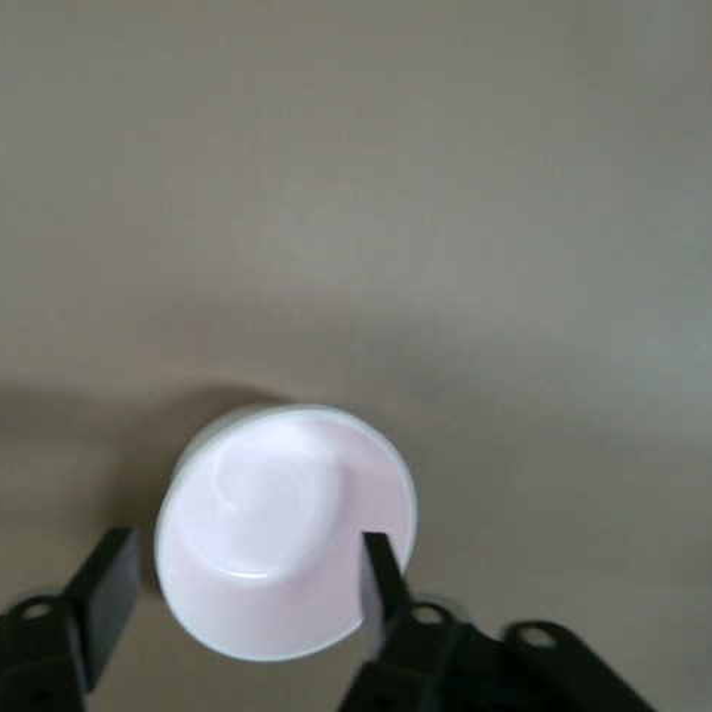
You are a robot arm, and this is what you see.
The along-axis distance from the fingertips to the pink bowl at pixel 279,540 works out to 0.11 m.
